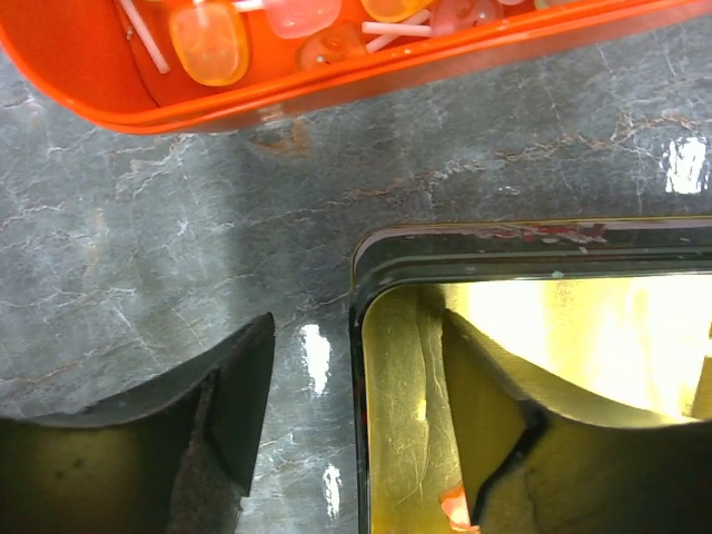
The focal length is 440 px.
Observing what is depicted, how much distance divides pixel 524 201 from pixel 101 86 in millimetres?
126

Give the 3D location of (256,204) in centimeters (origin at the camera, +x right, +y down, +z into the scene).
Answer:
(-3.6, -2.2, 14.7)

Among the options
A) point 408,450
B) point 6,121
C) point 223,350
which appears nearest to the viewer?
point 223,350

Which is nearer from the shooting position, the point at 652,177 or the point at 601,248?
the point at 601,248

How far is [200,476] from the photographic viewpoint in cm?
8.4

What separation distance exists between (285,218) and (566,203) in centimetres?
9.6

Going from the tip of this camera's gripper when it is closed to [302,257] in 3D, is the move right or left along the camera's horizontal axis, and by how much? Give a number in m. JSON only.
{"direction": "left", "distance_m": 0.020}

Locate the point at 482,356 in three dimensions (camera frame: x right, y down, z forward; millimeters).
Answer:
(28, 21, 103)

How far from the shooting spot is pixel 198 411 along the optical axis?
8.2 centimetres

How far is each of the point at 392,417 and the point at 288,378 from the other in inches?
1.66

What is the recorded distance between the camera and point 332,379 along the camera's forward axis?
16.8 centimetres

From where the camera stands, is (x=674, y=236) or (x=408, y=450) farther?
(x=408, y=450)

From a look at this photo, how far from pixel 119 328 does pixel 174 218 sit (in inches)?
1.93

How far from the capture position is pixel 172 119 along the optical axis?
86 mm

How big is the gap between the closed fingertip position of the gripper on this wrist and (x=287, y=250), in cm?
3.5

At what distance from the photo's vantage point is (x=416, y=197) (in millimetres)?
147

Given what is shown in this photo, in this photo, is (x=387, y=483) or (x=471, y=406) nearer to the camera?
(x=471, y=406)

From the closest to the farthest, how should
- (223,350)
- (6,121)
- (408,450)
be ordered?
(223,350) < (6,121) < (408,450)

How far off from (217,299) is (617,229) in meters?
0.13

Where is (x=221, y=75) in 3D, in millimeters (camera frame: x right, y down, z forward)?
(-42, -57, 128)

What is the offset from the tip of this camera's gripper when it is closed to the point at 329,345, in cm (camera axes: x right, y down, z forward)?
(-1.1, 1.0, 1.4)

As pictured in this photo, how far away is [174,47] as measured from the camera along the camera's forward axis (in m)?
0.12

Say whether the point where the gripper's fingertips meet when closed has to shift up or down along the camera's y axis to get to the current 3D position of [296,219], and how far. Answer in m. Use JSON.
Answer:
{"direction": "up", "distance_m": 0.035}

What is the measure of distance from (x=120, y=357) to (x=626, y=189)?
0.632ft

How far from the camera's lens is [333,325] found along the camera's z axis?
16.1 cm

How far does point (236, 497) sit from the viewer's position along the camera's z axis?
0.11m

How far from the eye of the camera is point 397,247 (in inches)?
4.63
